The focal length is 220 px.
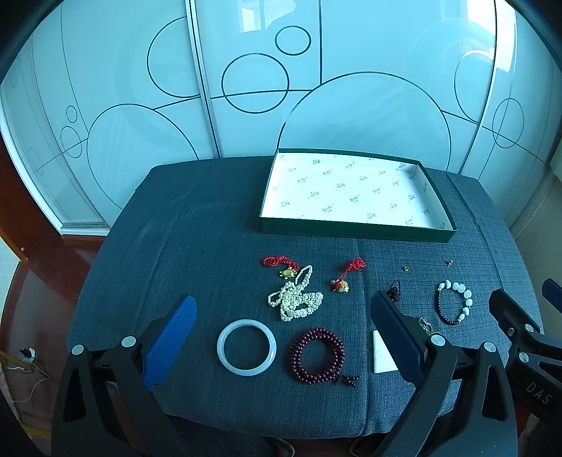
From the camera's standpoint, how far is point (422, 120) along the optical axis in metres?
0.40

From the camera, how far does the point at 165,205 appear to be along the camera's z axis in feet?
1.31

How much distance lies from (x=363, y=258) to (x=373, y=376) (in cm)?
16.5

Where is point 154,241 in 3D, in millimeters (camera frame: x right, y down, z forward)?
(-234, 11, 339)

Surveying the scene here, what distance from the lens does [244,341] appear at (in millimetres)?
232

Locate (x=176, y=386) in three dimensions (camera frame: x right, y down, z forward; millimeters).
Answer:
(-131, 186, 191)

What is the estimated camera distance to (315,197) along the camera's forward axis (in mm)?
381

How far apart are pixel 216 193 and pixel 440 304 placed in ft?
1.43

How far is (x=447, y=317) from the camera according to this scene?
0.731 ft

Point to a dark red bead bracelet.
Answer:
(316, 355)

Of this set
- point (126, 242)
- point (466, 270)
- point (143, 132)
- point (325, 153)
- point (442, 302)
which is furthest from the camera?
point (143, 132)

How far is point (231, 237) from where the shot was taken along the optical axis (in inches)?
13.19

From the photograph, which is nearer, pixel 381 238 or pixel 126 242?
pixel 381 238

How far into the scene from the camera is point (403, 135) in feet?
1.44

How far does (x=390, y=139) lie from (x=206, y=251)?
0.49 m

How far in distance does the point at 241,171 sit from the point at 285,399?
428 millimetres

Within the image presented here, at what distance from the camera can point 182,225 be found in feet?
1.18

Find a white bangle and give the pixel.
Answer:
(246, 347)

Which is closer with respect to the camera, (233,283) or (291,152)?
(233,283)

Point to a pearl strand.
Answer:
(295, 298)
